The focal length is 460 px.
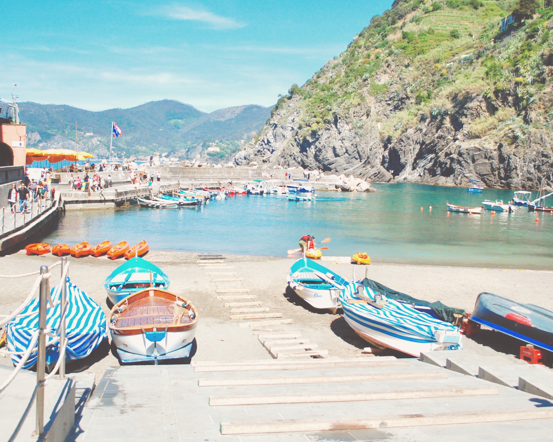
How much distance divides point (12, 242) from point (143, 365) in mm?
16139

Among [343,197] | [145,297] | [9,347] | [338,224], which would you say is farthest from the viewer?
[343,197]

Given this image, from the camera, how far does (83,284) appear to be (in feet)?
56.5

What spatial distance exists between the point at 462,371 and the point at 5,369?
7.14 meters

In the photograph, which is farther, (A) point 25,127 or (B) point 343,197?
(B) point 343,197

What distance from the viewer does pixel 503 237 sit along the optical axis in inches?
1435

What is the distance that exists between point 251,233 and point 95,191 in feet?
78.7

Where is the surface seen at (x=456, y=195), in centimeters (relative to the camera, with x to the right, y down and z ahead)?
(3076, -442, 7793)

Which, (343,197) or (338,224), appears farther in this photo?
(343,197)

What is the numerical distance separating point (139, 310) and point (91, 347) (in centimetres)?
152

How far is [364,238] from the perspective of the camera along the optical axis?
3408cm

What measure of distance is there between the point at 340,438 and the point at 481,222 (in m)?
45.9

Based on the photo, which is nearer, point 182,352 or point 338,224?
point 182,352

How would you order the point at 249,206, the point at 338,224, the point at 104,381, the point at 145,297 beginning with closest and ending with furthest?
1. the point at 104,381
2. the point at 145,297
3. the point at 338,224
4. the point at 249,206

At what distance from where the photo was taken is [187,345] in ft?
33.2

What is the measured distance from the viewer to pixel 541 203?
63188 mm

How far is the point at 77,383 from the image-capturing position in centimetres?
606

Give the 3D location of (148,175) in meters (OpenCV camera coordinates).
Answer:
(-20.67, -7.26, 73.80)

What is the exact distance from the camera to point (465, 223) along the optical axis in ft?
148

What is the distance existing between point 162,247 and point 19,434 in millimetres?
25532

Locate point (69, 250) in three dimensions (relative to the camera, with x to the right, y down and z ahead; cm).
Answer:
(-1019, 145, 2247)

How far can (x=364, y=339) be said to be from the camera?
12.7 metres

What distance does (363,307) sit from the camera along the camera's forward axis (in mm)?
12486
